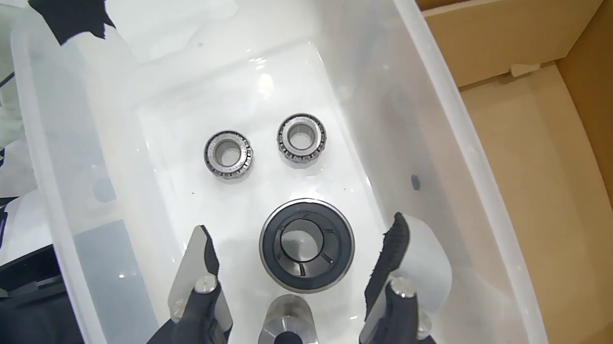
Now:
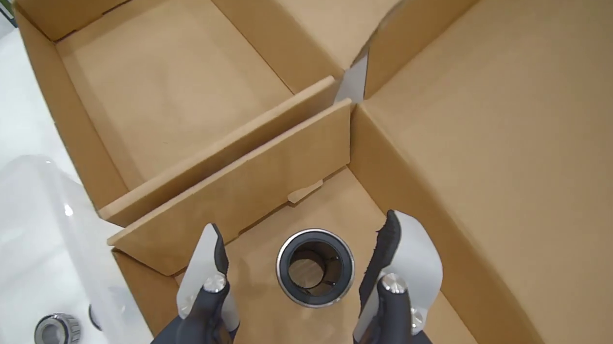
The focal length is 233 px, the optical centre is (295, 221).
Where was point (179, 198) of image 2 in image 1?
[465, 6]
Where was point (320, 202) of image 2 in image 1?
[527, 87]
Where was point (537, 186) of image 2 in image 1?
out of view
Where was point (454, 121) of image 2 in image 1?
out of view
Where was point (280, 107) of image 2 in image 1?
out of view
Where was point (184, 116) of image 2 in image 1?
out of view
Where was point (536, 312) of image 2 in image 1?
out of view
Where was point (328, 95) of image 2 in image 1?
out of view
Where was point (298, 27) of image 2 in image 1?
out of view
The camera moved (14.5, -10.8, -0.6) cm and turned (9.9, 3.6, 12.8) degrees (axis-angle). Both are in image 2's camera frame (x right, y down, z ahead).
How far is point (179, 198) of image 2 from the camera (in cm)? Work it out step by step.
Same point in image 1: (465, 6)
Lens distortion: too large to triangulate
Depth ≈ 15.9 cm
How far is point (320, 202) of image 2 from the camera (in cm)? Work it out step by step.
Same point in image 1: (527, 87)
Lens distortion: too large to triangulate
Depth ≈ 22.7 cm
